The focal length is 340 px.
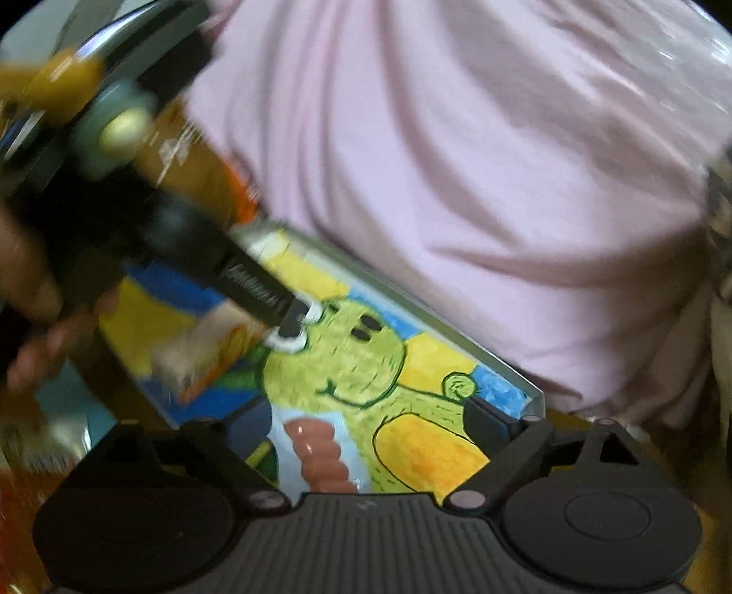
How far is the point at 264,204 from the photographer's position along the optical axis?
0.390 meters

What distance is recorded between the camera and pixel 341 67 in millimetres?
359

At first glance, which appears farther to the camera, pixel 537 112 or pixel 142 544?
pixel 537 112

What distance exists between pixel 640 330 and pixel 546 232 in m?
0.180

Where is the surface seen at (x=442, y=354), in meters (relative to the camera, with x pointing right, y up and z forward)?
(0.075, -0.056, 0.329)

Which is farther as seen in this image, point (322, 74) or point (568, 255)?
point (322, 74)

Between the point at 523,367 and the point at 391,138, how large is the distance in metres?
0.288

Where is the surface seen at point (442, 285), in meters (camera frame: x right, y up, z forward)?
(0.077, 0.013, 0.341)

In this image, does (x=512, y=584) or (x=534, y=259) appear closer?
(x=512, y=584)

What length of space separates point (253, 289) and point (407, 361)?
0.198m

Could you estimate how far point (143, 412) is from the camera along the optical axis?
174 millimetres

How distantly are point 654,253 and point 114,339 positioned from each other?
1.668 feet

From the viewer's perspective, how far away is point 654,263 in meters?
0.298

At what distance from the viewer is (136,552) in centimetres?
3.2

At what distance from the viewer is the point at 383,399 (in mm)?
261

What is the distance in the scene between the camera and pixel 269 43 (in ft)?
1.188

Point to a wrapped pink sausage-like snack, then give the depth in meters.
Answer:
[318,453], 0.183 meters

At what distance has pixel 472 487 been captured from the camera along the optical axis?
58mm
